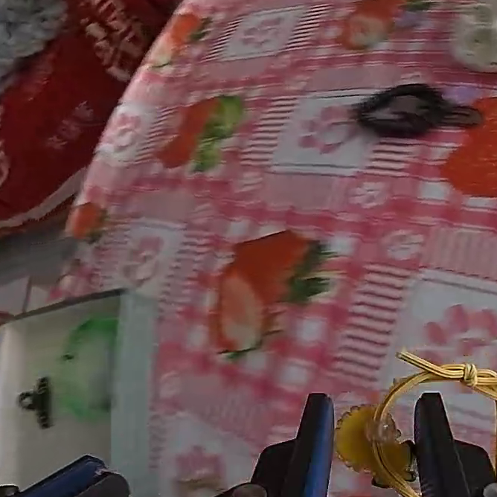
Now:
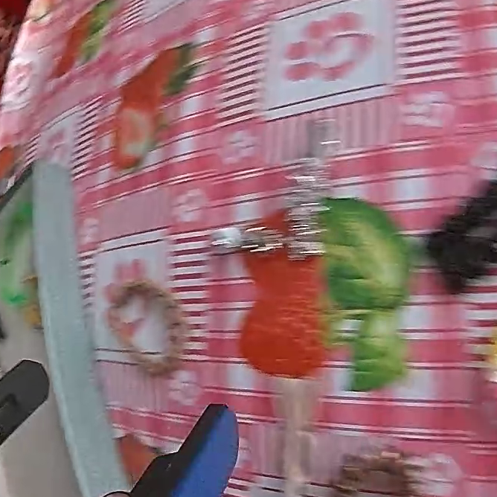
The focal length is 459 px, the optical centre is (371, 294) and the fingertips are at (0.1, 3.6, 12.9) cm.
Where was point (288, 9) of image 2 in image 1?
[437, 268]
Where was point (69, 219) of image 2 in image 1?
[150, 359]
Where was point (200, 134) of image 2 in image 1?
[312, 370]
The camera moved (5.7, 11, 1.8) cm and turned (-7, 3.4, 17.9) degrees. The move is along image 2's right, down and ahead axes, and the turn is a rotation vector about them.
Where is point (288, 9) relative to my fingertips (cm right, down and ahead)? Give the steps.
Match in image 1: (437, 268)
Lens distortion: too large to triangulate
Depth by eye ≈ 21.8 cm
Right of the camera ≈ -4.7 cm
Down from the camera ≈ -16.0 cm
Offset = (right, down, depth) − fingertips = (-4.7, -16.0, 21.8) − (0.1, 3.6, 12.9) = (-4.8, -19.6, 8.9) cm
Between the fingers? no
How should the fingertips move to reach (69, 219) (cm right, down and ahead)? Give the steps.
Match in image 1: (150, 359)
Lens distortion: too large to triangulate
Depth by eye ≈ 26.1 cm
Right of the camera ≈ -20.6 cm
Down from the camera ≈ -5.2 cm
Offset = (right, down, depth) − fingertips = (-20.6, -5.2, 26.1) − (0.1, 3.6, 12.9) = (-20.7, -8.8, 13.2) cm
Between the fingers? no
